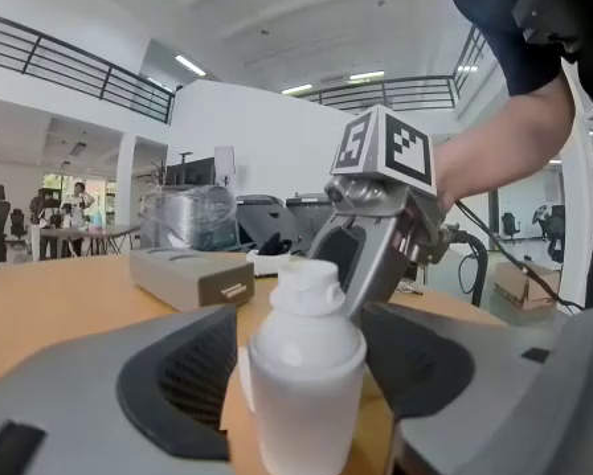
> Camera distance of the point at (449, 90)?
Estimated at 335.6 centimetres.
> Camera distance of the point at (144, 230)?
Estimated at 152.2 centimetres.
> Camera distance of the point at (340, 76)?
Estimated at 649.7 centimetres.
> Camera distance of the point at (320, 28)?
Estimated at 423.5 centimetres.
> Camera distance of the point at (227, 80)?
Estimated at 565.8 centimetres.
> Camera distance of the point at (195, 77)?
Estimated at 565.4 centimetres.
